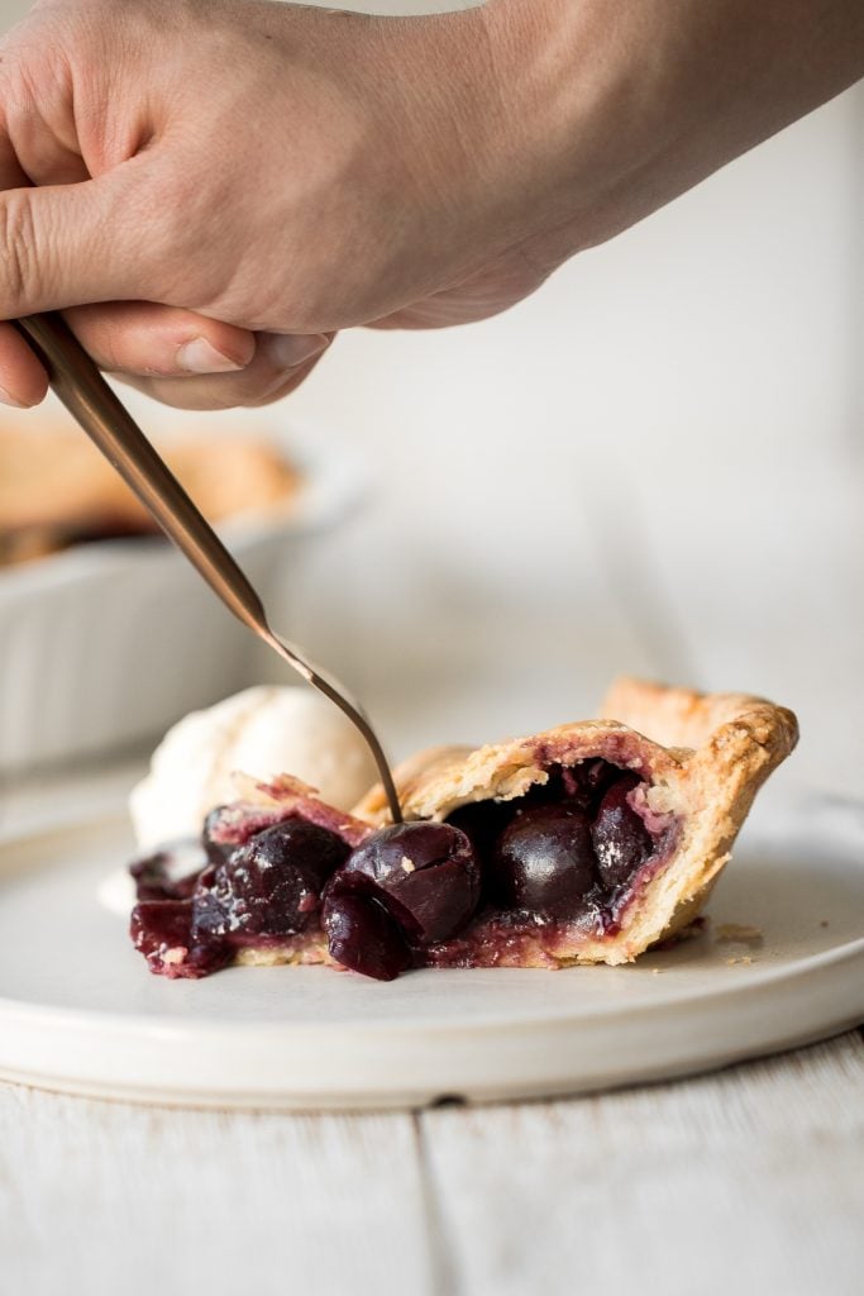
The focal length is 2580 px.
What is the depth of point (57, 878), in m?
0.492
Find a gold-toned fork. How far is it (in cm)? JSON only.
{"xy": [175, 508], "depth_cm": 42.2}
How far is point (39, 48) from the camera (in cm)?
41.3
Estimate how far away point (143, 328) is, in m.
0.432
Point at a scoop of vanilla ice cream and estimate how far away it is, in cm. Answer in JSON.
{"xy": [254, 752], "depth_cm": 50.6}
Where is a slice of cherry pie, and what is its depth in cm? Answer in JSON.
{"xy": [480, 851], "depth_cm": 43.1}
